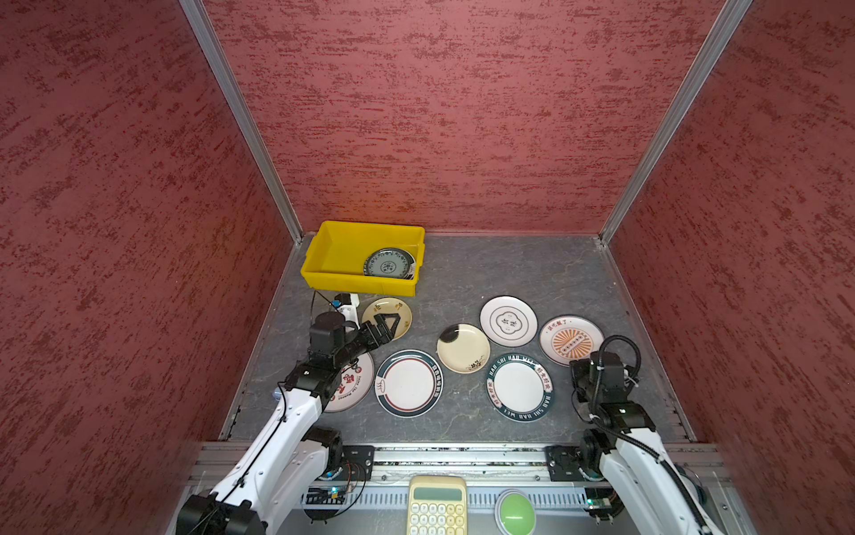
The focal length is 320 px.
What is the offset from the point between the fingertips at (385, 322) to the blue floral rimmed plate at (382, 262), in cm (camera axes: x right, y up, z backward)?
-6.4, 15.3, -31.8
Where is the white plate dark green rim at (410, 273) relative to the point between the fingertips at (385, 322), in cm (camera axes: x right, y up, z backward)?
3.9, 11.6, -28.5
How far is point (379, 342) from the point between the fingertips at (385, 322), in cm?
10.6
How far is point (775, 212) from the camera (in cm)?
65.3
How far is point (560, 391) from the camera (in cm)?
87.2
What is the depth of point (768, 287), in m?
0.663
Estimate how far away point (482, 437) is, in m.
0.794
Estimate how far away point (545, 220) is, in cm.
123.4
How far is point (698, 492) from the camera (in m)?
0.682
